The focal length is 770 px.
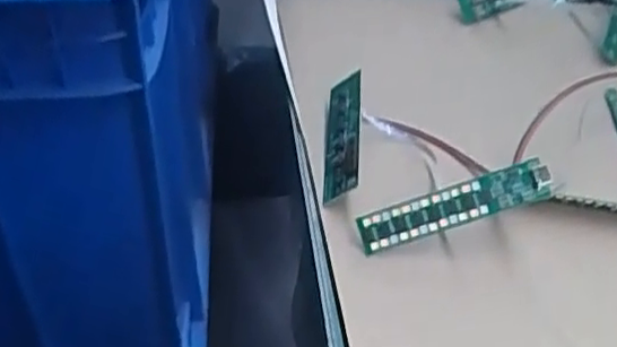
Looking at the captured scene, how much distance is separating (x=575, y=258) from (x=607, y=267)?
1.4 cm

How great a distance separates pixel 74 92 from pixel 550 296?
20.9 centimetres

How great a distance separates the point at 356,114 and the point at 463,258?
9.9cm

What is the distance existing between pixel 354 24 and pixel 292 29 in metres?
0.044

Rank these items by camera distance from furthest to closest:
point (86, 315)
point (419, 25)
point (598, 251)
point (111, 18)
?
1. point (419, 25)
2. point (86, 315)
3. point (598, 251)
4. point (111, 18)

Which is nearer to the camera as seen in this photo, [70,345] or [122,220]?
[122,220]

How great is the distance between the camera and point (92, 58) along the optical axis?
29.5 cm

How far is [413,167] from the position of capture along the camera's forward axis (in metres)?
0.389

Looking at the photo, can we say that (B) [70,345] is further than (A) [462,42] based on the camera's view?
No

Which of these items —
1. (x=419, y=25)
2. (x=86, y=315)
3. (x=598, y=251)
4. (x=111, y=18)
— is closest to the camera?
(x=111, y=18)

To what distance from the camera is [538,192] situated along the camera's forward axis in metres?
0.331

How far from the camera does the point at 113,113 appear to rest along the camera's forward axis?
0.307 metres

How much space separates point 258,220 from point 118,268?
1.639ft

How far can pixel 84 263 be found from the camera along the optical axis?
36.9cm

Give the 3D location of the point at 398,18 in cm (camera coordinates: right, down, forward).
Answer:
(6.1, -10.4, 52.3)

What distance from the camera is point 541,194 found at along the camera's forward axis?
33.2 cm

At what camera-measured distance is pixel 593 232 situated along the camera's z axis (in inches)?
13.77

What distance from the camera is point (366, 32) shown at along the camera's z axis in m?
0.524

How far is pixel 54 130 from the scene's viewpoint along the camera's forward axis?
0.311 m

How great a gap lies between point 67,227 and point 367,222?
0.136m

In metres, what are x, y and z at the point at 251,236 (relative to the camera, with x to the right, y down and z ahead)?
(-0.063, 0.070, 0.849)

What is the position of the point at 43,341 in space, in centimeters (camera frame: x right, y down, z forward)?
(-13.6, 8.7, 39.9)

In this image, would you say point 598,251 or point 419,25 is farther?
point 419,25
